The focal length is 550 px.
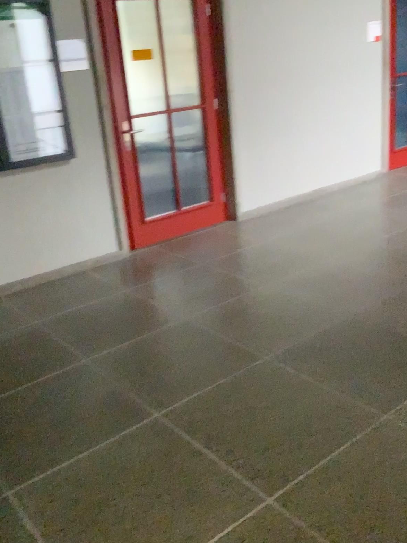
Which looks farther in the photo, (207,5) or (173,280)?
(207,5)

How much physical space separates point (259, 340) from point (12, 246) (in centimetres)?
204

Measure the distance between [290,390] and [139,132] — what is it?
9.21ft

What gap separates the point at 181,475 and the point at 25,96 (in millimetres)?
2883

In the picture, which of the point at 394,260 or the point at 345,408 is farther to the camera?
the point at 394,260

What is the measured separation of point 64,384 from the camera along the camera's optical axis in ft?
9.13

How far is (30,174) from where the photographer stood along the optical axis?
158 inches

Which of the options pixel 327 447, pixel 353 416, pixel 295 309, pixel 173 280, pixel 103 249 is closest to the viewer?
pixel 327 447

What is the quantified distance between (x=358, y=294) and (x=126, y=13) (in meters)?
2.79

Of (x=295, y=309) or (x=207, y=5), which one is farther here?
(x=207, y=5)

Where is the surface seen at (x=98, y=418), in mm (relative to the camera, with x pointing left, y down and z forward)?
(468, 653, 2493)

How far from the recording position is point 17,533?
192 cm

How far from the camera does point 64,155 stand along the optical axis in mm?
4143

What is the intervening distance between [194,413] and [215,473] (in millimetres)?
394

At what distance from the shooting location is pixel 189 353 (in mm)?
3010

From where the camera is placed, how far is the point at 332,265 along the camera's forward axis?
405 cm

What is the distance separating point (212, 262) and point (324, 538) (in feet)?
8.79

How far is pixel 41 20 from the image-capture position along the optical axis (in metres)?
3.78

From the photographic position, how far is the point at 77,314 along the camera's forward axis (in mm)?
3600

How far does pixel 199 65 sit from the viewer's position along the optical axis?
482 cm

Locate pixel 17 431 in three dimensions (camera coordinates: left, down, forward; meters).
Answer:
(0.81, 0.70, 2.45)

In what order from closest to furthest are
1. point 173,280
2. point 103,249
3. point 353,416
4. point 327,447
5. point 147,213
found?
1. point 327,447
2. point 353,416
3. point 173,280
4. point 103,249
5. point 147,213

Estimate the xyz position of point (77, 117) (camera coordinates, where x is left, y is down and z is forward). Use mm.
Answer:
(958, -1174, 4142)
